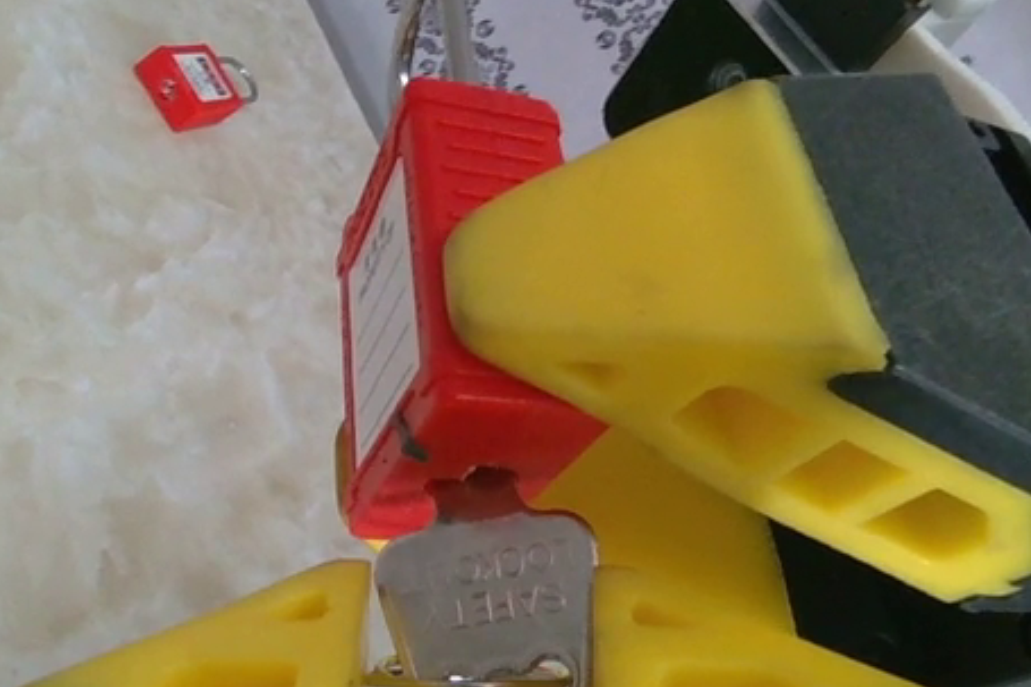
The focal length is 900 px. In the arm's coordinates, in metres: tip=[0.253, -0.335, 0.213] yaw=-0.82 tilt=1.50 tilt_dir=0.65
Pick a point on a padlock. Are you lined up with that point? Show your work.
Padlock: at (422, 343)
Going straight down, the gripper lands at: (479, 614)
Offset right in the image: about -0.025 m
Offset up in the image: about 0.011 m
Image right, in the arm's axes = (cos(yaw), sin(yaw)) = (cos(-0.82), sin(-0.82)) = (0.682, -0.731)
Image up, in the arm's axes = (-sin(yaw), cos(yaw)) = (0.731, 0.682)
Move = offset right * image right + offset up * image up = -0.025 * (0.682, -0.731) + 0.011 * (0.731, 0.682) = (-0.009, 0.026) m
Goal = tip + move = (0.253, -0.335) + (-0.009, 0.026) = (0.244, -0.309) m
Distance to move = sqrt((-0.009)^2 + 0.026^2) = 0.028 m
Lined up (within 0.02 m)? 0.028 >= 0.02, so no
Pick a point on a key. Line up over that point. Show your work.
Key: at (483, 583)
Going straight down, the gripper lands at: (479, 614)
Offset right in the image: about -0.006 m
Offset up in the image: about -0.002 m
Image right, in the arm's axes = (cos(yaw), sin(yaw)) = (cos(-0.82), sin(-0.82)) = (0.682, -0.731)
Image up, in the arm's axes = (-sin(yaw), cos(yaw)) = (0.731, 0.682)
Move = offset right * image right + offset up * image up = -0.006 * (0.682, -0.731) + (-0.002) * (0.731, 0.682) = (-0.006, 0.003) m
Goal = tip + move = (0.253, -0.335) + (-0.006, 0.003) = (0.247, -0.332) m
Distance to move = sqrt((-0.006)^2 + 0.003^2) = 0.007 m
Already lined up (within 0.02 m)? 0.007 < 0.02, so yes
